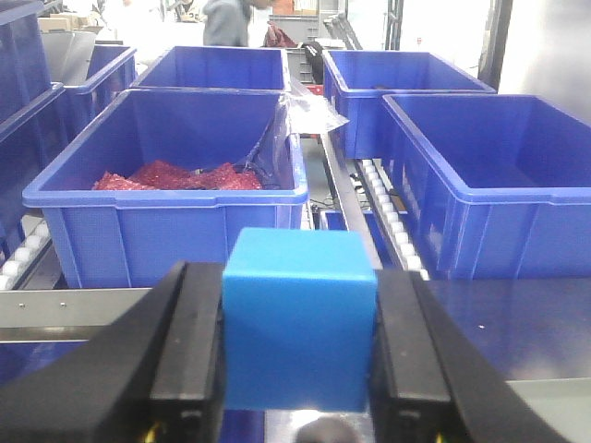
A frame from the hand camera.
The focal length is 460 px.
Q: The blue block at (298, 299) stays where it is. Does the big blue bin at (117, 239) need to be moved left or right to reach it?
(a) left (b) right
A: b
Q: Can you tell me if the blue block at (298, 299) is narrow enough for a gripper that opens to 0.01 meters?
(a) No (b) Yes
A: a
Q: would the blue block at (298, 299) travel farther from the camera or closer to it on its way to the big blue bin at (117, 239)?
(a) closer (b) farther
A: b
